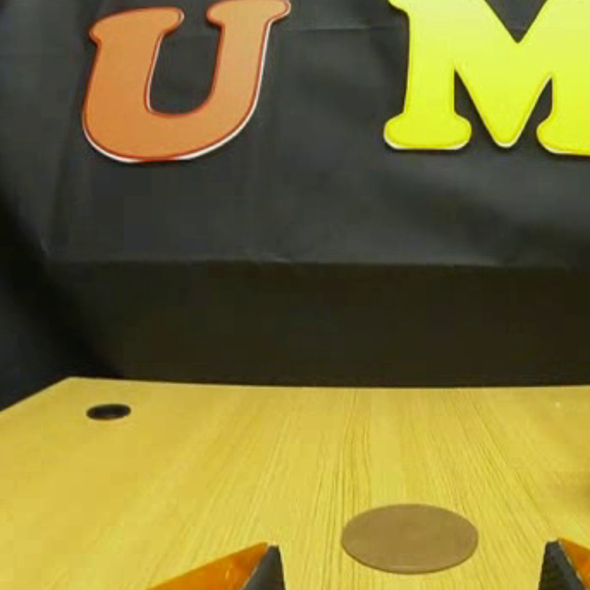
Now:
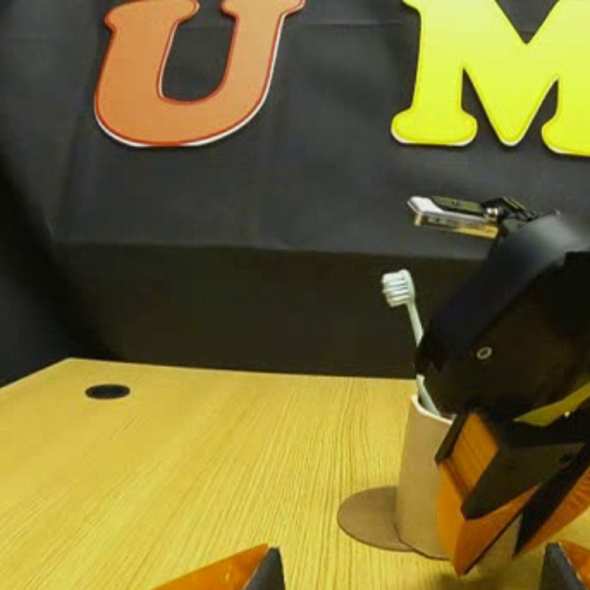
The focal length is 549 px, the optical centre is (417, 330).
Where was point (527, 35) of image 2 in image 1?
[518, 33]
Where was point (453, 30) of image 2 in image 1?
[443, 31]
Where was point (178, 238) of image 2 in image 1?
[173, 253]
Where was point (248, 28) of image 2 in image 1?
[235, 36]
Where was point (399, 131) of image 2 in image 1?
[392, 137]
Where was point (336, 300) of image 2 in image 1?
[332, 312]
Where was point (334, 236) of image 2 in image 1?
[330, 247]
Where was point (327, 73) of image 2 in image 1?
[317, 79]
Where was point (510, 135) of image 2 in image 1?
[505, 136]
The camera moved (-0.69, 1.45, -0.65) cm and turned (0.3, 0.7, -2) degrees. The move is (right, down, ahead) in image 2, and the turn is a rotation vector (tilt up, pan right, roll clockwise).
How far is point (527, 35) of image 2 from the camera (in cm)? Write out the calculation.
In image 1: (518, 33)
Lens distortion: too large to triangulate
Estimated depth ≈ 66.2 cm
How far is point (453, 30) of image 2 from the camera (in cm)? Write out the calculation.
In image 1: (443, 31)
Lens distortion: too large to triangulate
Estimated depth ≈ 65.7 cm
